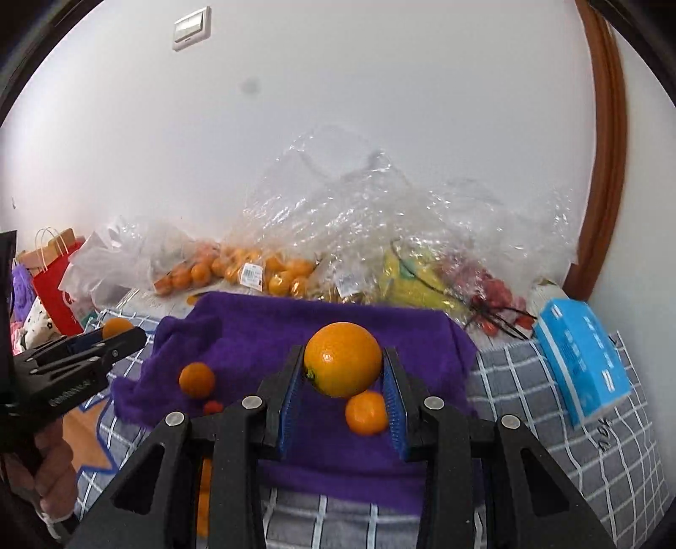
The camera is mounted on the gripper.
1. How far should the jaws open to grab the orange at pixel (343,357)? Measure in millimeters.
33mm
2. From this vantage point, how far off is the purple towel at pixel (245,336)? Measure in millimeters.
320mm
